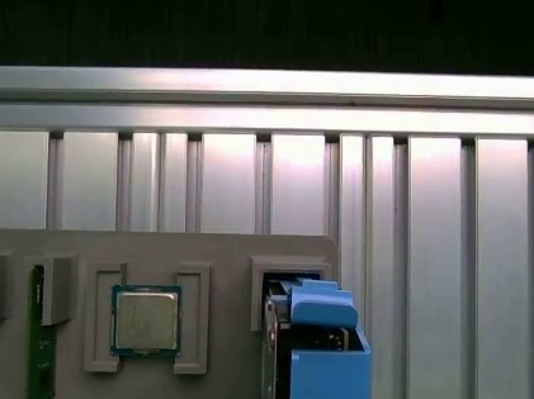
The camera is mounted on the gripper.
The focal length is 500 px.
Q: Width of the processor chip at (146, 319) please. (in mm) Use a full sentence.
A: In reality, the processor chip at (146, 319) is 34 mm wide.
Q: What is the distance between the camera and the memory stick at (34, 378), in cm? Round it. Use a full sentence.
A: The camera sees the memory stick at (34, 378) at a depth of 25 cm.
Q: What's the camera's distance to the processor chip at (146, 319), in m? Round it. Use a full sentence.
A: Seen from the camera, the processor chip at (146, 319) lies at a depth of 0.26 m.
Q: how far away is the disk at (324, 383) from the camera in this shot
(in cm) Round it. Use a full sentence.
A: In this image, the depth of the disk at (324, 383) is roughly 13 cm.
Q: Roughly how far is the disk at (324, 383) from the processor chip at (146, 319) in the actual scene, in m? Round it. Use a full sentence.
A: The disk at (324, 383) and the processor chip at (146, 319) sit about 0.16 m from each other.
